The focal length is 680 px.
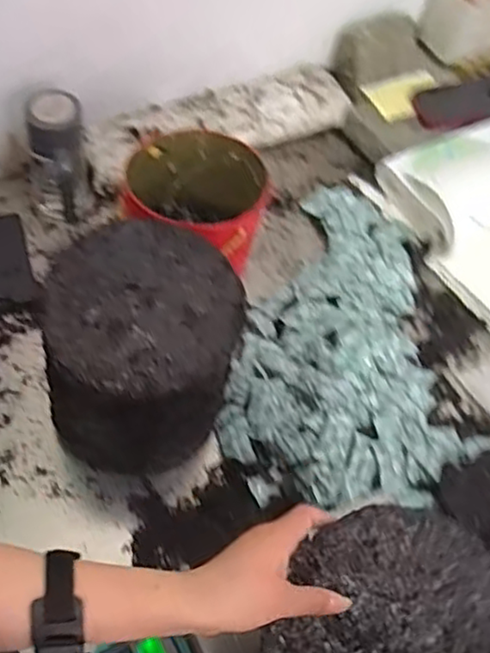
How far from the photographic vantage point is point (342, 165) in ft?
3.67

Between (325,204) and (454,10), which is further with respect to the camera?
(454,10)

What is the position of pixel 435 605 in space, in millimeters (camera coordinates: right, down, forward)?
(139, 208, 508)

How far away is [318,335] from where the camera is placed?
90.5cm

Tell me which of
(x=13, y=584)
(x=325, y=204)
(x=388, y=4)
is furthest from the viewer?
(x=388, y=4)

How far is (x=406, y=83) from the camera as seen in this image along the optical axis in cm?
114.9

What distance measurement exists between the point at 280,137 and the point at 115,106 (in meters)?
0.25

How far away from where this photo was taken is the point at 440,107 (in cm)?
114.6

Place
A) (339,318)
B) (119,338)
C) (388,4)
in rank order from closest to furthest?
1. (119,338)
2. (339,318)
3. (388,4)

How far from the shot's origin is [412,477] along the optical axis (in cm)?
80.5

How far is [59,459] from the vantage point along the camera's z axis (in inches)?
30.72

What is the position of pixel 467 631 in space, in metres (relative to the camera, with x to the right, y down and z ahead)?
(0.163, 0.229, 0.512)

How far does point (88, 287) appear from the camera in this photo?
0.69 m

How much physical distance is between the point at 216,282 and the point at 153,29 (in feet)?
1.50

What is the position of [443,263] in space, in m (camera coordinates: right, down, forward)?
(0.257, -0.073, 1.017)

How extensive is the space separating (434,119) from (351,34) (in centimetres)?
17.3

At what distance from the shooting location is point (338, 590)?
49.0 centimetres

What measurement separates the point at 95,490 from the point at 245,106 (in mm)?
633

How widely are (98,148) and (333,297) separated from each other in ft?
1.30

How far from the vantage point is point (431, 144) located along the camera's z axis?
1.11m

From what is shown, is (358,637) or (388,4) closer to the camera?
(358,637)

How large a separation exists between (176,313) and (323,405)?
0.25 metres

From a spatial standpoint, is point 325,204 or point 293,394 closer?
point 293,394
